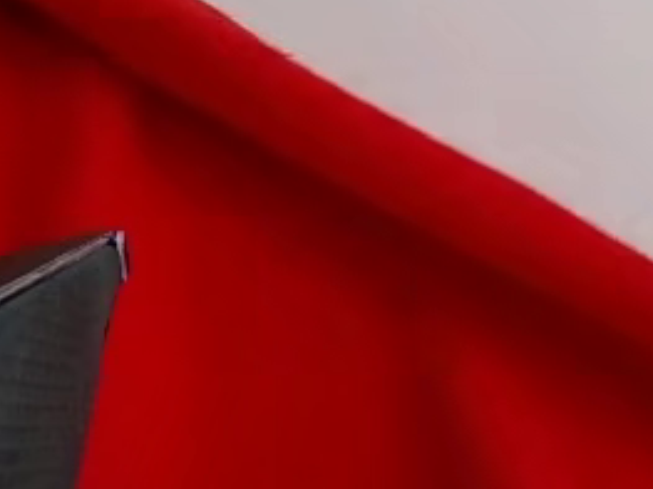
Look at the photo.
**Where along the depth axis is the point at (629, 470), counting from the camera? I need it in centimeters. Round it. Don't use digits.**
Fifteen centimetres.

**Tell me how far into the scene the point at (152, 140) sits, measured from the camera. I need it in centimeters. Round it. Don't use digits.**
Eighteen centimetres.

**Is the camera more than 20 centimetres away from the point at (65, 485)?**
No.

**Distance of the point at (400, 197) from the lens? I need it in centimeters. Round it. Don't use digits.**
Seventeen centimetres.

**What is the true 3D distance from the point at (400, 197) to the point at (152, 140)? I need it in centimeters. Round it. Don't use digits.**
Five centimetres.

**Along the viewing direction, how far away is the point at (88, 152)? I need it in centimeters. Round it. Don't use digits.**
Seventeen centimetres.

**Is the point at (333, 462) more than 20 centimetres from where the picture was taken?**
No.

